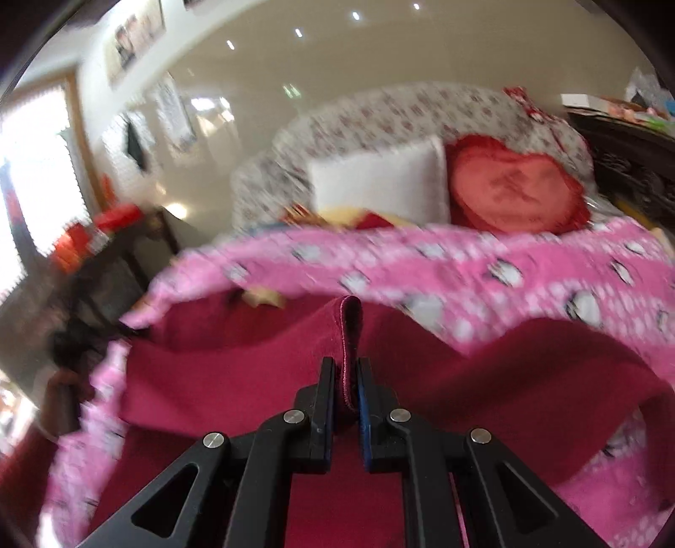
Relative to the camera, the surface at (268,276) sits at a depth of 38cm.
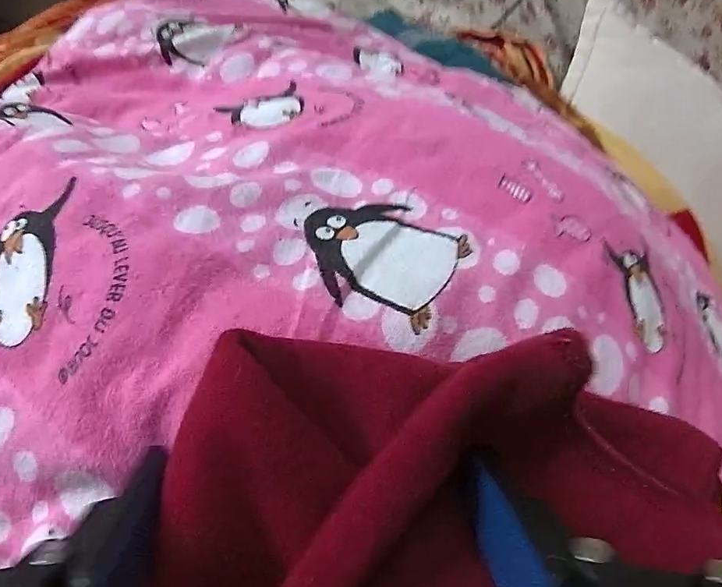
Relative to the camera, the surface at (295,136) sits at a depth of 18cm.
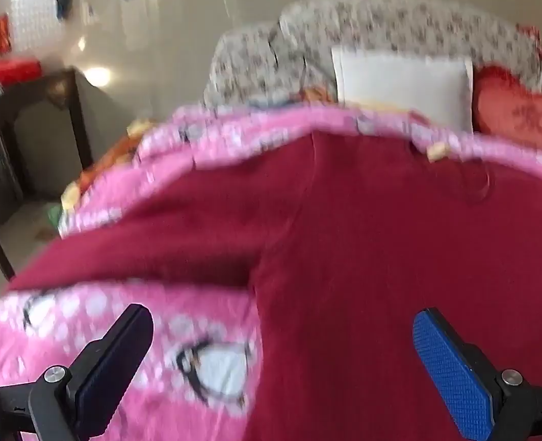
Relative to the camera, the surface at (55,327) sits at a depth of 19cm.
